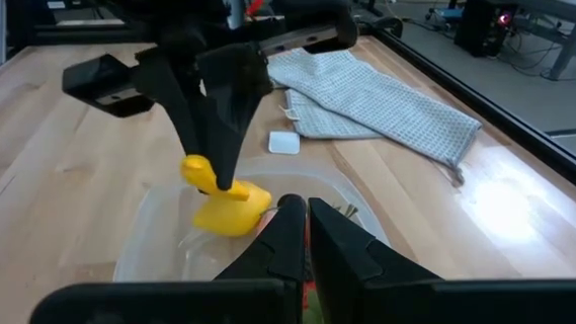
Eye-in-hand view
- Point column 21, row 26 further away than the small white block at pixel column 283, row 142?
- yes
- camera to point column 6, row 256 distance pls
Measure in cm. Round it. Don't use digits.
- twenty-five centimetres
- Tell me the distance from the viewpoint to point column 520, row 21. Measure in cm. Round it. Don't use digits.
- three hundred twenty-eight centimetres
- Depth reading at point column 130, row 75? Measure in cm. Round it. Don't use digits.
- twenty centimetres
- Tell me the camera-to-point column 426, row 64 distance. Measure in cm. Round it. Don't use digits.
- fifty-nine centimetres
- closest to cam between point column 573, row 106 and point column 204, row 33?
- point column 204, row 33
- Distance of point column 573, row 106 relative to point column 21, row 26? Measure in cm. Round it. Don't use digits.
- three hundred thirty-one centimetres
